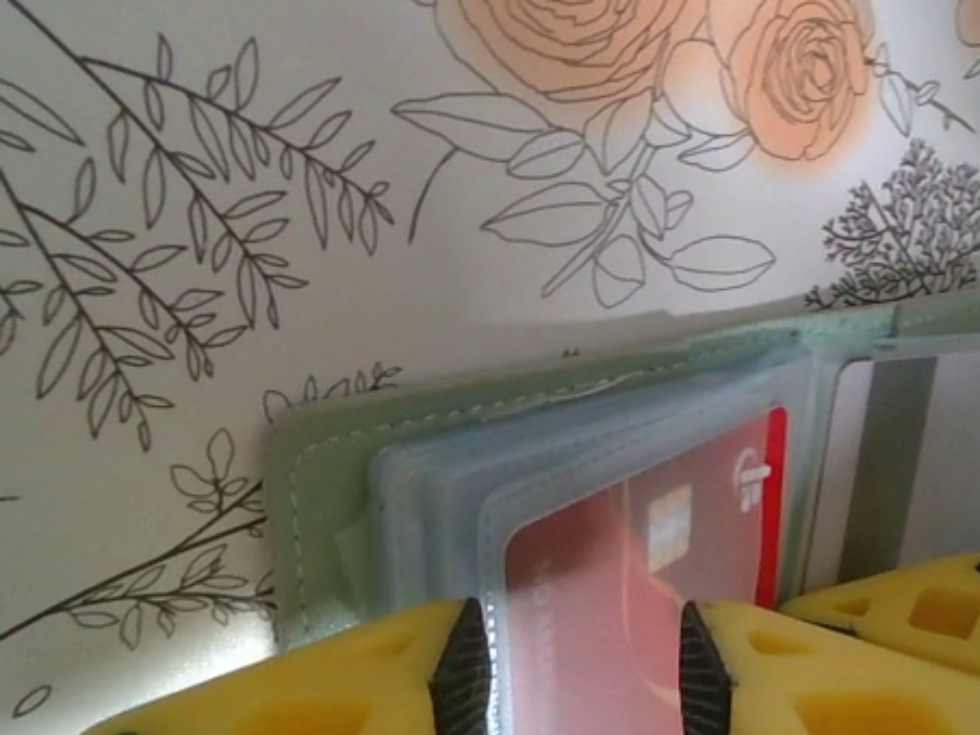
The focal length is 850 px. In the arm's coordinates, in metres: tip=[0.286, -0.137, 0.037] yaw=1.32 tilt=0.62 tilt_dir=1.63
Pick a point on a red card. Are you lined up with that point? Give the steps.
Red card: pixel (605, 571)
Spot straight below the gripper: (543, 602)
Error right in the image ≈ 0.009 m
Error up in the image ≈ 0.000 m
Image right, in the arm's axes = (cos(yaw), sin(yaw)) = (cos(1.32), sin(1.32)) = (0.248, 0.969)
Image up, in the arm's axes = (-sin(yaw), cos(yaw)) = (-0.969, 0.248)
Move = error right · image right + error up · image up = 0.009 · (0.248, 0.969) + 0.000 · (-0.969, 0.248) = (0.002, 0.009) m
Goal = tip + move = (0.286, -0.137) + (0.002, 0.009) = (0.288, -0.128) m
Distance to move = √(0.002² + 0.009²) = 0.009 m
Lined up (within 0.02 m)? 0.009 < 0.02, so yes
